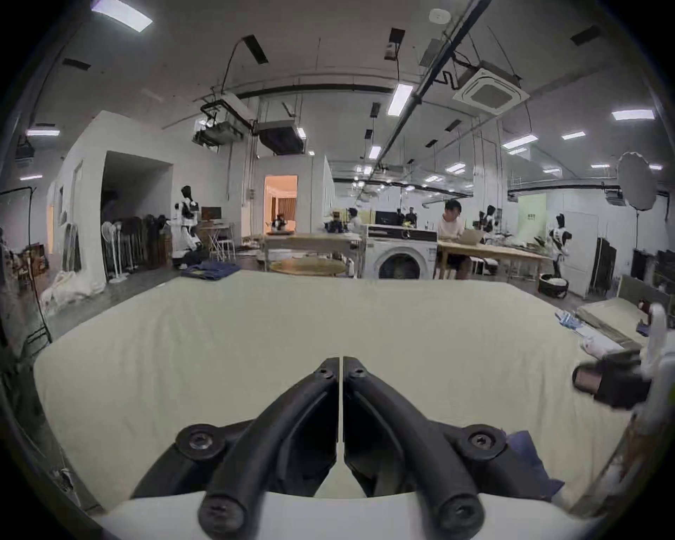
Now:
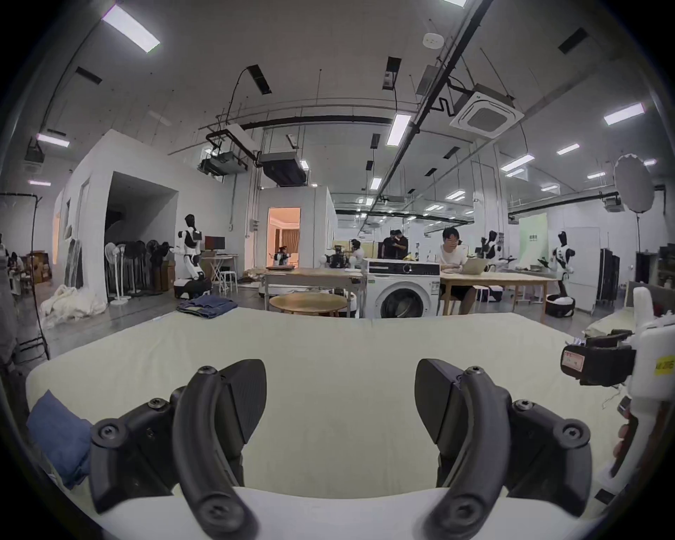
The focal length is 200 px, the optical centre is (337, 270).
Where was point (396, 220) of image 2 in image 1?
[394, 190]
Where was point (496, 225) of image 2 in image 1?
[495, 200]
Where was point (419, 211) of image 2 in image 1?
[418, 182]
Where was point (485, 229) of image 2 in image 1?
[484, 204]
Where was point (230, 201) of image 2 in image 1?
[225, 171]
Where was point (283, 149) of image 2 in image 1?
[280, 117]
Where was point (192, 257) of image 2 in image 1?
[189, 228]
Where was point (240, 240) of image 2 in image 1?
[236, 209]
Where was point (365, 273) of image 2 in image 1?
[364, 237]
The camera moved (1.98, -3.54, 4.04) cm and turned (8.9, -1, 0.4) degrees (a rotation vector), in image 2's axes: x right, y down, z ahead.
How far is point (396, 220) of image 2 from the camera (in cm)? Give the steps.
In image 1: (394, 190)
Lens distortion: too large to triangulate
Depth by eye ~ 819.1 cm
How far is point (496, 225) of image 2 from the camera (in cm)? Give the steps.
In image 1: (495, 200)
Lens distortion: too large to triangulate
Depth by eye ~ 516.4 cm
